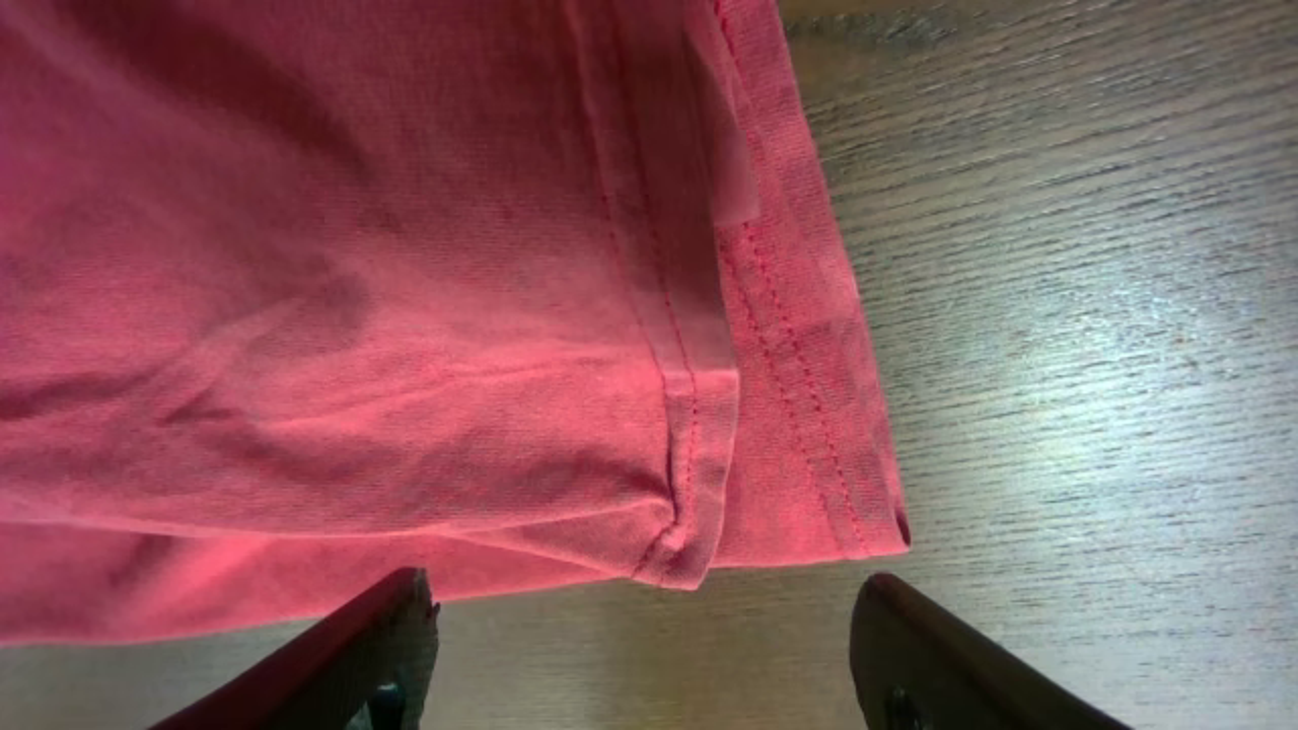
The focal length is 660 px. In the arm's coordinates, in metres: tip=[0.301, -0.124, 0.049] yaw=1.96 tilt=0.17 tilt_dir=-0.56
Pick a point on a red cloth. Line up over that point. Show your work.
Red cloth: pixel (435, 325)
Spot straight below the gripper: (676, 416)
Error right in the image ≈ -0.044 m
Error up in the image ≈ 0.022 m
Image right, in the arm's axes = (cos(yaw), sin(yaw)) = (cos(1.96), sin(1.96)) = (-0.379, 0.925)
Image up, in the arm's axes = (-sin(yaw), cos(yaw)) = (-0.925, -0.379)
Move = error right × image right + error up × image up = -0.044 × (-0.379, 0.925) + 0.022 × (-0.925, -0.379) = (-0.004, -0.049) m
Goal = tip + move = (0.301, -0.124) + (-0.004, -0.049) = (0.297, -0.173) m
Distance to move = √((-0.004)² + (-0.049)²) = 0.049 m
Lined up to begin with (within 0.02 m)? 0.049 ≥ 0.02, so no
